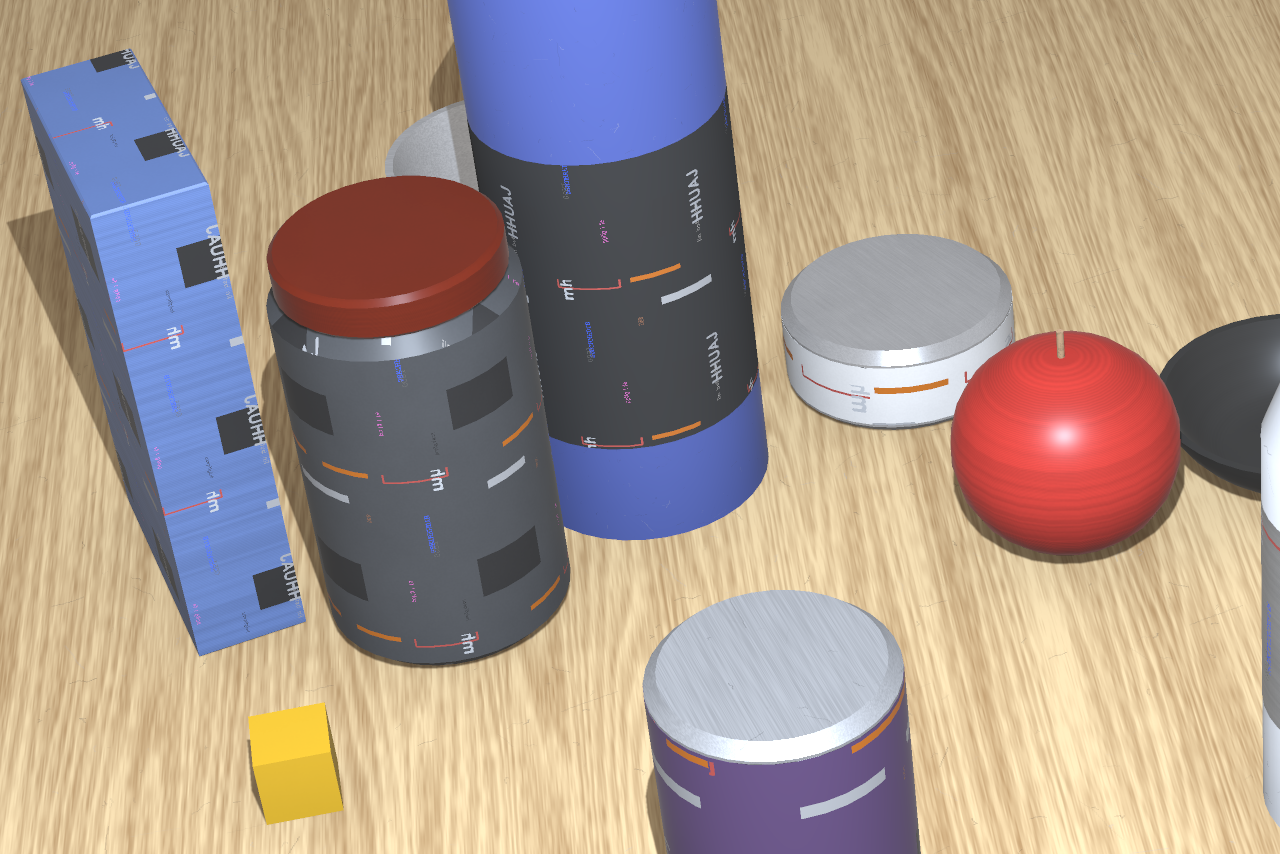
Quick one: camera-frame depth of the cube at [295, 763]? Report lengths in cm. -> 105.2
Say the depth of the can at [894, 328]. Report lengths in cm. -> 119.1
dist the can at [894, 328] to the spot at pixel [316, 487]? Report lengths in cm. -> 22.9
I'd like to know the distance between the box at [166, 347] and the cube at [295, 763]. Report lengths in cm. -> 14.1
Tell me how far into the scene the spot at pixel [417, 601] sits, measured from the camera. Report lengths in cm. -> 109.7
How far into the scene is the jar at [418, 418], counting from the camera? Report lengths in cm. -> 105.4
